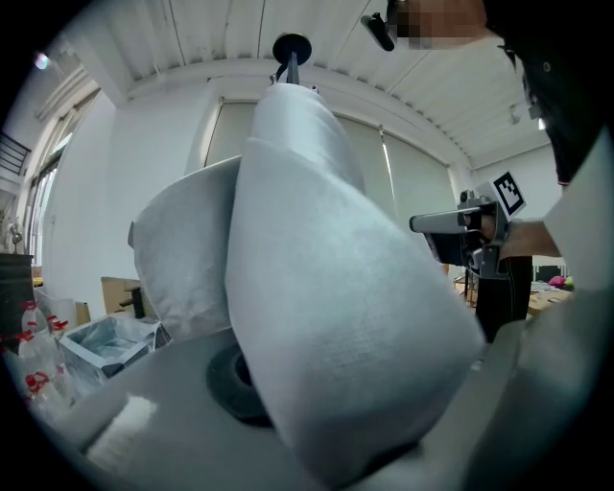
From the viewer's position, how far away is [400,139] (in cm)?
150.6

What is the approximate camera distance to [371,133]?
1368 millimetres

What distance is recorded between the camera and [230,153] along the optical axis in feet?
3.099

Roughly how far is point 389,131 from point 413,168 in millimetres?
565

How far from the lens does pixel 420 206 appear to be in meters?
1.507

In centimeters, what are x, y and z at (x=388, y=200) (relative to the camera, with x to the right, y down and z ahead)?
(82.5, -44.8, 133.5)

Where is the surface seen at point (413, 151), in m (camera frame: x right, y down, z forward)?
(1.550, -1.365, 1.601)

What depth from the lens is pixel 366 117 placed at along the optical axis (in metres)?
1.262

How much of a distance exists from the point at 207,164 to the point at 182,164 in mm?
266

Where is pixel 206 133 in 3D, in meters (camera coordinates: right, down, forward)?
(-0.790, -0.873, 0.831)

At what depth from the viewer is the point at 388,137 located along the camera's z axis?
57.10 inches

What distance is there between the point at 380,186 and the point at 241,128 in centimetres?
140.7

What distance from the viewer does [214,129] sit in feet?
2.992

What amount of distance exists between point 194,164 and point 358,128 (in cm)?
162.8

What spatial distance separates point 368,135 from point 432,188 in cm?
123.9

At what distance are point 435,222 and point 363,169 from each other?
1360 mm

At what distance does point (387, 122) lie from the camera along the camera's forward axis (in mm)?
1318

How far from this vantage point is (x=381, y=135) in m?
1.415
